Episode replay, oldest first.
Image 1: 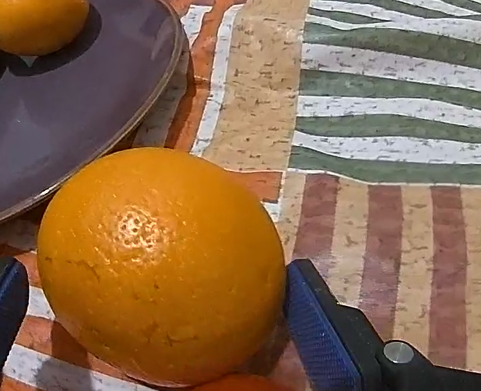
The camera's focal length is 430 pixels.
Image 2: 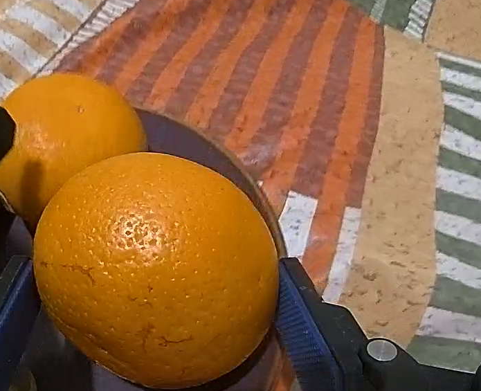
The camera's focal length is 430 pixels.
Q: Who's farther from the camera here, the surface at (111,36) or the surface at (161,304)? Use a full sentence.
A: Of the surface at (111,36) and the surface at (161,304), the more remote from the camera is the surface at (111,36).
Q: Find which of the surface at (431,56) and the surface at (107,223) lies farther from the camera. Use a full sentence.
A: Between the surface at (431,56) and the surface at (107,223), the greater distance from the camera belongs to the surface at (431,56).
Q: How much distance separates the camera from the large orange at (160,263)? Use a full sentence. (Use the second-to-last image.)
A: Looking through the camera, the large orange at (160,263) is about 88 mm away.
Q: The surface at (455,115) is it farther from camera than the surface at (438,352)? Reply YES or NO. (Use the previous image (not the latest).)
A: YES
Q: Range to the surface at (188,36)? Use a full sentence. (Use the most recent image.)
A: From the look of it, the surface at (188,36) is 235 mm from the camera.
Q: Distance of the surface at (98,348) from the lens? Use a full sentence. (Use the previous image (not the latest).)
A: In camera coordinates, the surface at (98,348) has a depth of 96 mm.
